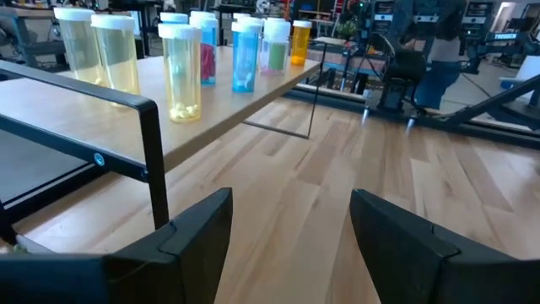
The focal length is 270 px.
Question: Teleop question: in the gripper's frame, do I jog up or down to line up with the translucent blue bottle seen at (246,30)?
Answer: Up.

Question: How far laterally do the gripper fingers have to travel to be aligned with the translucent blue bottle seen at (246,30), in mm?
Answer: 33 millimeters to the left.

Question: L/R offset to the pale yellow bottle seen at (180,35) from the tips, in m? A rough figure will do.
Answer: 0.07 meters to the left.

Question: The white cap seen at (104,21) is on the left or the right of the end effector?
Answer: Left.

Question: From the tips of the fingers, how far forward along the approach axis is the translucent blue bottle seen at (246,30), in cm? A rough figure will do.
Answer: 17 centimeters.

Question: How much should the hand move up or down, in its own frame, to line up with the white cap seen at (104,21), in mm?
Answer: 77 millimeters up.

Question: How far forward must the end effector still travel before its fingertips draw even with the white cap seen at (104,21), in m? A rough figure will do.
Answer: 0.10 meters.

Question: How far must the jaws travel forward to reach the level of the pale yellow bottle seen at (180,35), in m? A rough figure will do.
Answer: 0.08 meters.

